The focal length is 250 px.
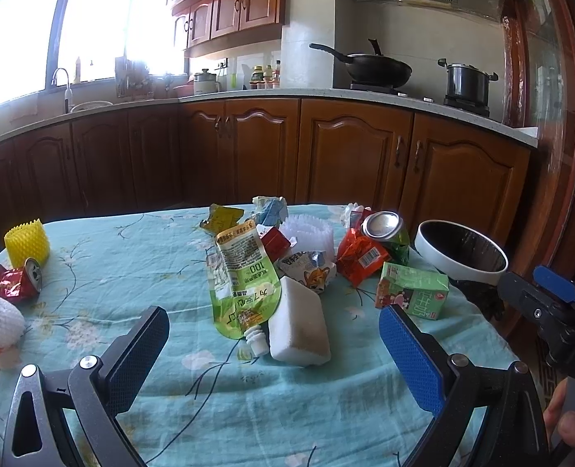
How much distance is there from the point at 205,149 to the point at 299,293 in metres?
1.34

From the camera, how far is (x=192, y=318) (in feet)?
0.97

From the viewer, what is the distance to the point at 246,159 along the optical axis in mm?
1265

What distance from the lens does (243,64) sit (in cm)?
161.3

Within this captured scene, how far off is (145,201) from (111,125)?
542 millimetres

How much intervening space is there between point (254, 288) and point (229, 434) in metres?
0.16

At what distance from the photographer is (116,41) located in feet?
3.88

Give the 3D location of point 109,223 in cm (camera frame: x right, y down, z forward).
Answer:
(-41.0, -2.3, 49.1)

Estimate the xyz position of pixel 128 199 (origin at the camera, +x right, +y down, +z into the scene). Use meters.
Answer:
(-0.961, -0.211, 1.337)

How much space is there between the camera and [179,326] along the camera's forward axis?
0.28 meters

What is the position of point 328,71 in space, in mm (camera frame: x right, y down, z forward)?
(224, -837, 1124)

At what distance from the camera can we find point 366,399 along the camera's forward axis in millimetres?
205

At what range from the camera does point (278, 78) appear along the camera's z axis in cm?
138.4

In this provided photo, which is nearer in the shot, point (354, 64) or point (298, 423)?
point (298, 423)

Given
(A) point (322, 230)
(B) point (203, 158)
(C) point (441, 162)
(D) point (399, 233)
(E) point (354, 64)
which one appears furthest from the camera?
(B) point (203, 158)

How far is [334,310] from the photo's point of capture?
328mm

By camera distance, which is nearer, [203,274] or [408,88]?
[203,274]

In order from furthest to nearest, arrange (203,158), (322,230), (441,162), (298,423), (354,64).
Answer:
1. (203,158)
2. (354,64)
3. (441,162)
4. (322,230)
5. (298,423)

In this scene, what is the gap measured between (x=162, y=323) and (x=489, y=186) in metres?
1.00

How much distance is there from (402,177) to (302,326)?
0.82 metres

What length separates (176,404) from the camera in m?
0.19

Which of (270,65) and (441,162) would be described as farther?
(270,65)

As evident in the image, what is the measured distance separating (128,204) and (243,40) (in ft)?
4.51
